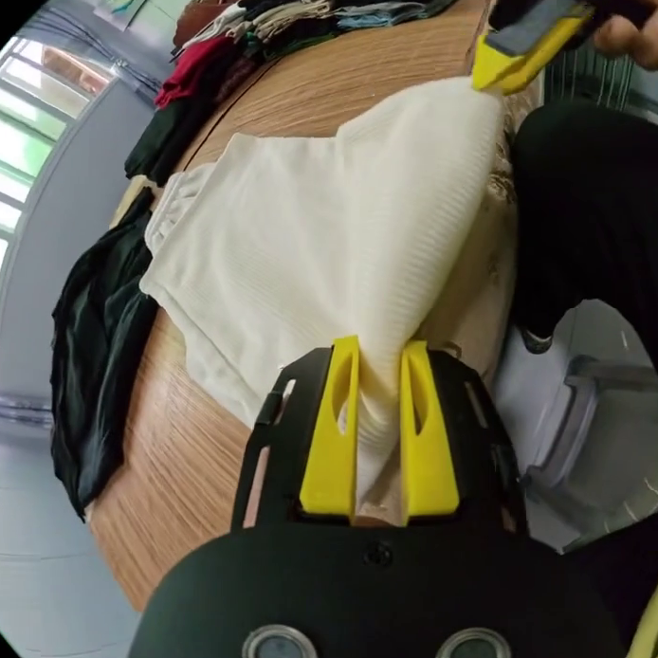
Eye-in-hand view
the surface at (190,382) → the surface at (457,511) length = 41 cm
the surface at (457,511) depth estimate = 5 cm
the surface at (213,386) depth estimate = 28 cm
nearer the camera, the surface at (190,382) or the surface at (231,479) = the surface at (231,479)
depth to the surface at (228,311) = 29 cm
